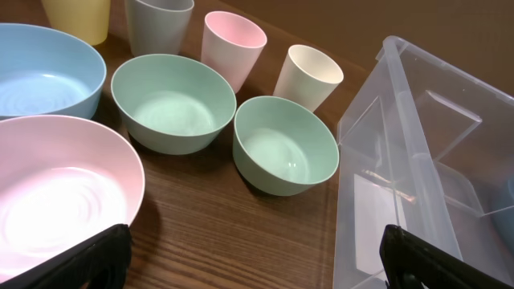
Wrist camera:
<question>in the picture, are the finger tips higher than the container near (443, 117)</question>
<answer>no</answer>
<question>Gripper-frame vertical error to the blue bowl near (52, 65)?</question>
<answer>up 1.1 inches</answer>
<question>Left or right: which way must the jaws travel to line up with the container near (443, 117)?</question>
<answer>right</answer>
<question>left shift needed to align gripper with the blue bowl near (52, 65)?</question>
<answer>yes</answer>
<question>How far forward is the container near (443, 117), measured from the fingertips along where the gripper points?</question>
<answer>11.0 inches</answer>
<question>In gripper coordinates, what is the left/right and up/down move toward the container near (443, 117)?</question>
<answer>right 10.4 inches, then down 2.2 inches</answer>
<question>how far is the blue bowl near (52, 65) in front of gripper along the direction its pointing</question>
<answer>8.1 inches</answer>
